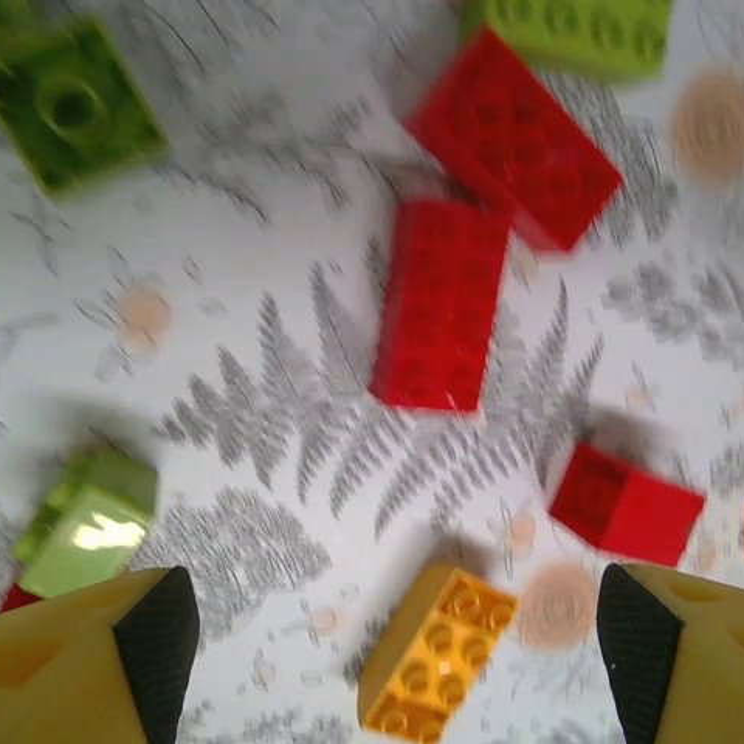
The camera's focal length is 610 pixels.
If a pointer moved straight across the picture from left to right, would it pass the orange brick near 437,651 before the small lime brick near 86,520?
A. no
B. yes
A
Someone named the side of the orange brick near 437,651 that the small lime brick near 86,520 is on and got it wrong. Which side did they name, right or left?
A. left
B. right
B
